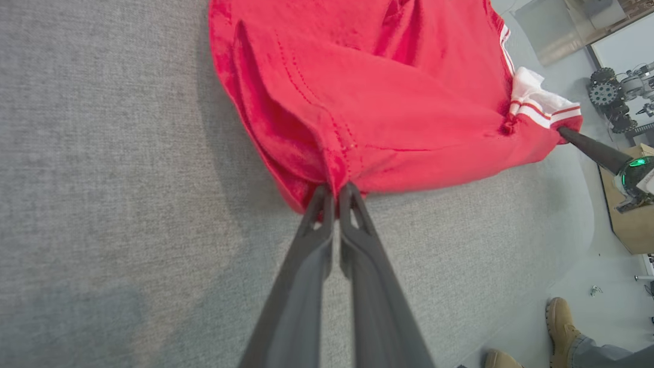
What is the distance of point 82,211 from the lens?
0.109 meters

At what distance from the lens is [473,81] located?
0.278 metres

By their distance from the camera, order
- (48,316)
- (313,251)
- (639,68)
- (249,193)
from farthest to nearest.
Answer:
(639,68), (249,193), (48,316), (313,251)

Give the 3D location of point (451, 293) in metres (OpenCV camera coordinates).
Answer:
(0.097, 0.085, 0.228)

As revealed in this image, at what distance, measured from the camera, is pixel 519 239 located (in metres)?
0.307

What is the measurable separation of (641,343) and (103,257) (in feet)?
8.416

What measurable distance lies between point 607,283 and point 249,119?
210.0 centimetres

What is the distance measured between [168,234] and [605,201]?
100.44 inches

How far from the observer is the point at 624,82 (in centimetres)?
246.0

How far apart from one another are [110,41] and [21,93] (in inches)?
1.62

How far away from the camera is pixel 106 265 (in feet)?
0.364

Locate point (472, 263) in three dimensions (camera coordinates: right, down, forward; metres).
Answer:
(0.124, 0.068, 0.248)

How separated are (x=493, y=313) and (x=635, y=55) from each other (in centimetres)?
417.1

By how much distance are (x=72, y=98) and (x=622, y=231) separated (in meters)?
2.577

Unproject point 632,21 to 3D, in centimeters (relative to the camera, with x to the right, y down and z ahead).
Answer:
(331.8, -175.8, 288.7)

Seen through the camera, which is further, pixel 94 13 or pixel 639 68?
pixel 639 68

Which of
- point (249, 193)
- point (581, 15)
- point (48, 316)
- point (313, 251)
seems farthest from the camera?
point (581, 15)

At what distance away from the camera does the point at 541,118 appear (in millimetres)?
317

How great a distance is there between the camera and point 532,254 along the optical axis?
32.8cm

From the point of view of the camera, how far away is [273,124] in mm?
126

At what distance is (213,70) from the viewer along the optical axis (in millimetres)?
149

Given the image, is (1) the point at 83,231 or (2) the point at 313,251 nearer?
(2) the point at 313,251
